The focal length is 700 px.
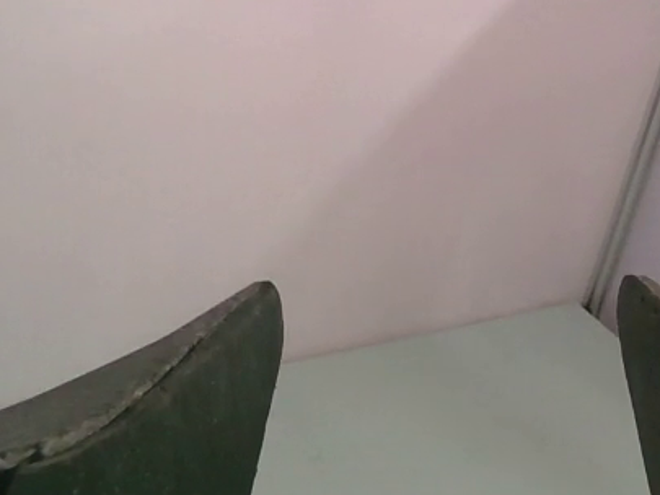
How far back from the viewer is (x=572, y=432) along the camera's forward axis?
935 mm

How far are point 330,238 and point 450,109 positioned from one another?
23.2cm

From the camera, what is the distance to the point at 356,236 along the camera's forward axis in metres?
0.95

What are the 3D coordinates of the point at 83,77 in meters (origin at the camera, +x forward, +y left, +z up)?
(0.720, 0.235, 0.167)

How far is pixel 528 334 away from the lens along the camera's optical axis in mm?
1114

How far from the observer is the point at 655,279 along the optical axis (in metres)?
1.10

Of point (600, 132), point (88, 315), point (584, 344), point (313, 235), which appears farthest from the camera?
point (584, 344)

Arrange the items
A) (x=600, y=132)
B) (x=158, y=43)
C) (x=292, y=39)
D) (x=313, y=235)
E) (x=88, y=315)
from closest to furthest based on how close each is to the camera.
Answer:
1. (x=158, y=43)
2. (x=292, y=39)
3. (x=88, y=315)
4. (x=313, y=235)
5. (x=600, y=132)

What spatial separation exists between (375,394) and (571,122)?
48.8 cm

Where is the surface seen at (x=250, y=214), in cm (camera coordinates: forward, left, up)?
(87.3, 9.2, 4.1)

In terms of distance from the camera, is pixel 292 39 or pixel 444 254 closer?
pixel 292 39

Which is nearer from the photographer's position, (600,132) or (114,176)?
(114,176)

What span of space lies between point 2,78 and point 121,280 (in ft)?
0.85

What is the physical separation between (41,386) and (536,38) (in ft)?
2.45

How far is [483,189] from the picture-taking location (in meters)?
1.00

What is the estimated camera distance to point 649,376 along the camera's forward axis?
0.382ft

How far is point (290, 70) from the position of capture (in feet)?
2.60

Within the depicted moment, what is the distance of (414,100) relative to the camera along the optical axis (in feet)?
2.87

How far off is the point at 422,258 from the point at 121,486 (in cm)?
94.8

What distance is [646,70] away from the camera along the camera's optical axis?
1.01 meters

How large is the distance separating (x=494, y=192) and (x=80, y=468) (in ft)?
3.21

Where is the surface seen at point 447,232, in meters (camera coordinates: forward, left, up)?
(1.014, -0.173, 0.023)

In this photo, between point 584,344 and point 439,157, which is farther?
point 584,344
